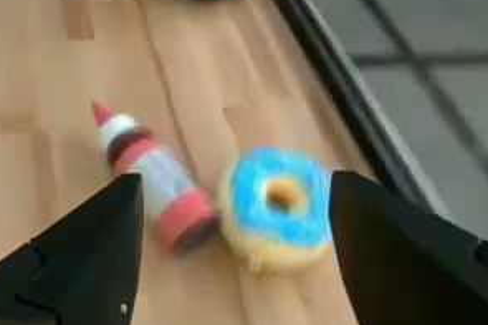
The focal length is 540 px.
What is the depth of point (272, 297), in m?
0.318
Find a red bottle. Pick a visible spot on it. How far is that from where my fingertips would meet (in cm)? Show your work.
Where the fingertips would meet: pixel (247, 207), depth ≈ 10.9 cm
Red bottle: pixel (179, 211), depth ≈ 30.9 cm
Ahead = object depth − fingertip depth = 30.9 − 10.9 = 20.0 cm
Right of the fingertips ≈ -2.0 cm
Down from the fingertips ≈ 3.6 cm
Distance = √(ahead² + right² + down²) = √(20.0² + (-2.0)² + 3.6²) = 20.4 cm
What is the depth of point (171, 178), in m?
0.322
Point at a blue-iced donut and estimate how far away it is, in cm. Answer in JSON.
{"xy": [275, 183], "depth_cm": 34.6}
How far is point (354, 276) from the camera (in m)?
0.096
